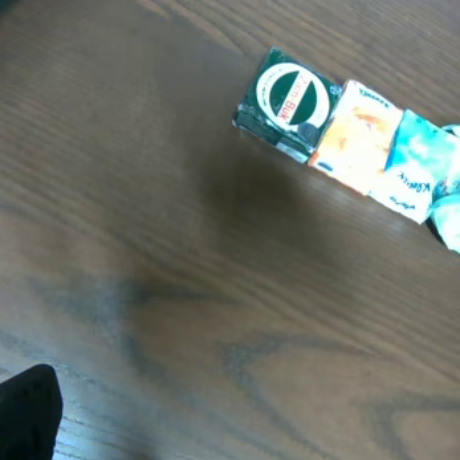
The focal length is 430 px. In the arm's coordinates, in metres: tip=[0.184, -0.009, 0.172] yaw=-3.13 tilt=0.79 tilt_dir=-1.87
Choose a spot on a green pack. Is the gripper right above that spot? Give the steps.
Green pack: at (283, 113)
Spot straight below the gripper: (174, 373)
Error right in the image ≈ 0.061 m
Error up in the image ≈ 0.176 m
Image right, in the arm's axes = (cos(yaw), sin(yaw)) = (cos(-3.13), sin(-3.13)) = (-1.000, -0.012)
Image up, in the arm's axes = (-sin(yaw), cos(yaw)) = (0.012, -1.000)
Move = error right · image right + error up · image up = 0.061 · (-1.000, -0.012) + 0.176 · (0.012, -1.000) = (-0.059, -0.177) m
Goal = tip + move = (0.184, -0.009) + (-0.059, -0.177) = (0.125, -0.186) m
Length of the move = √((-0.059)² + (-0.177)²) = 0.187 m
Lined up (within 0.02 m)? 0.187 ≥ 0.02, so no
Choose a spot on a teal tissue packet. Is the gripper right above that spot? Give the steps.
Teal tissue packet: at (439, 183)
Spot straight below the gripper: (174, 373)
Error right in the image ≈ 0.183 m
Error up in the image ≈ 0.137 m
Image right, in the arm's axes = (cos(yaw), sin(yaw)) = (cos(-3.13), sin(-3.13)) = (-1.000, -0.012)
Image up, in the arm's axes = (-sin(yaw), cos(yaw)) = (0.012, -1.000)
Move = error right · image right + error up · image up = 0.183 · (-1.000, -0.012) + 0.137 · (0.012, -1.000) = (-0.181, -0.139) m
Goal = tip + move = (0.184, -0.009) + (-0.181, -0.139) = (0.003, -0.148) m
Length of the move = √((-0.181)² + (-0.139)²) = 0.228 m
Lined up (within 0.02 m)? 0.228 ≥ 0.02, so no
